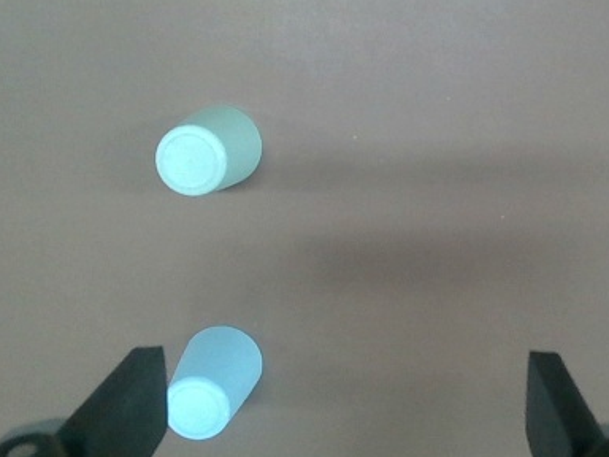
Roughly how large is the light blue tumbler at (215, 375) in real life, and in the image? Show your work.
Actual size ≈ 10.1 cm
Endpoints: (185, 437), (238, 331)
Size in pixels = √((238 - 185)² + (437 - 331)²) = 119 px
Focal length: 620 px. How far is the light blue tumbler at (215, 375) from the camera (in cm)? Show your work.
Distance = focal length · actual size / size in pixels = 620 · 10.1 / 119 = 52.6 cm
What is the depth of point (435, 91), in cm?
55.1
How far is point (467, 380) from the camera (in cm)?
59.0
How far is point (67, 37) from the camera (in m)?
0.545
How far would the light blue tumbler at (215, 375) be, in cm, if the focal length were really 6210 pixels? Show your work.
Distance = focal length · actual size / size in pixels = 6210 · 10.1 / 119 = 527.1 cm
